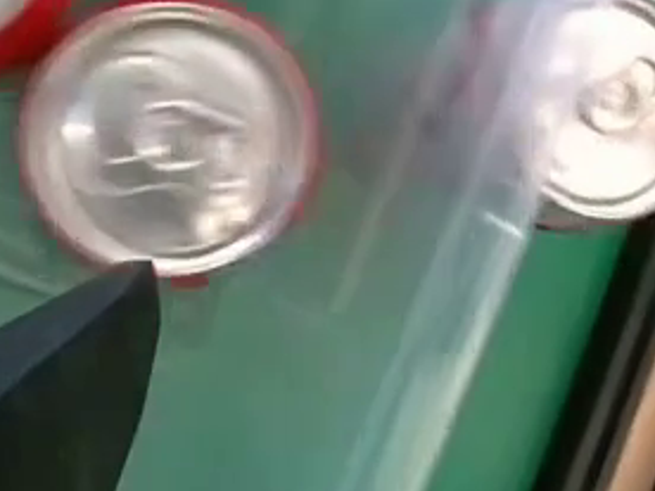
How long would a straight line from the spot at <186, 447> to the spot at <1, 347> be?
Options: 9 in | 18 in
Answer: 9 in
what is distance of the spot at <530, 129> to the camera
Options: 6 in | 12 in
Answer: 6 in
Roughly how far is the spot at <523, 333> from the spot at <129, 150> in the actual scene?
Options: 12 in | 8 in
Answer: 8 in
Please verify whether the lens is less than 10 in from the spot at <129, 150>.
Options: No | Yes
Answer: Yes
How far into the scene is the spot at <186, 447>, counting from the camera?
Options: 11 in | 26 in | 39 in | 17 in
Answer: 11 in
